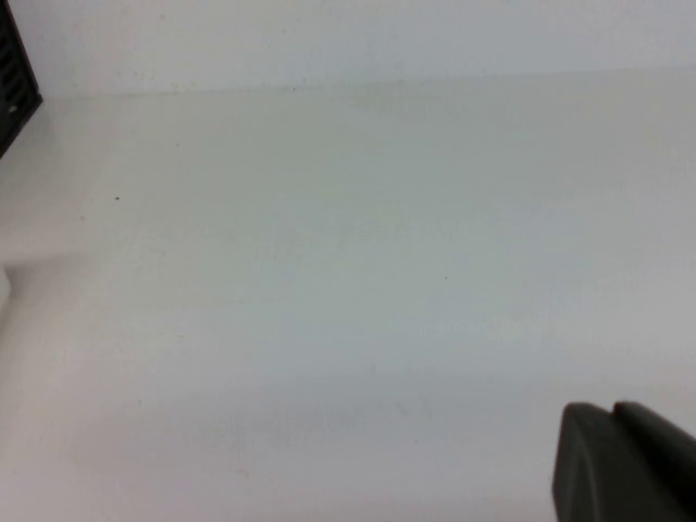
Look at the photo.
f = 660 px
Of the pair point (x=394, y=288) and point (x=584, y=164), the one farther out is point (x=584, y=164).
The camera sees point (x=688, y=204) at a depth of 0.43 m.
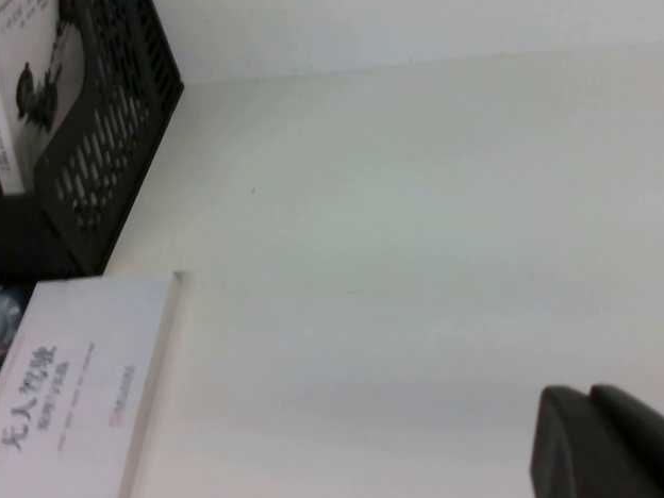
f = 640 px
Of the pair point (x=145, y=192) and point (x=251, y=393), the one farther out is point (x=145, y=192).
The camera sees point (x=247, y=89) at a depth of 0.63 m.
